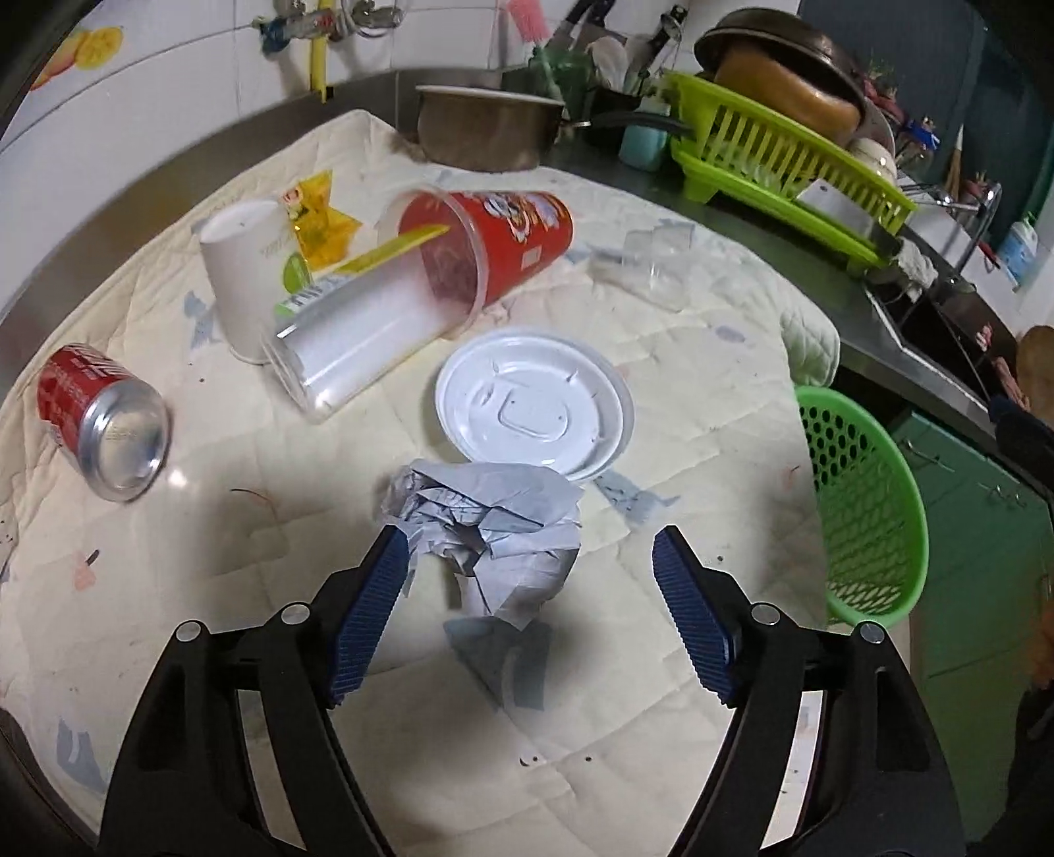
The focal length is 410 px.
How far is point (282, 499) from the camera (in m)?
0.162
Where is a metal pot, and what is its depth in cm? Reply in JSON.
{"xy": [488, 129], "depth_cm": 35.3}
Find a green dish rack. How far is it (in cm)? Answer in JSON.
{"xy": [784, 155], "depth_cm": 36.4}
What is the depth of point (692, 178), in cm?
44.8
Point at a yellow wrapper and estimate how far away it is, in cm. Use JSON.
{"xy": [320, 221], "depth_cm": 23.6}
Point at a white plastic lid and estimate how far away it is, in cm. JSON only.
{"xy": [534, 413], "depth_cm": 20.9}
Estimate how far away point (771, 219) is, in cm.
50.7
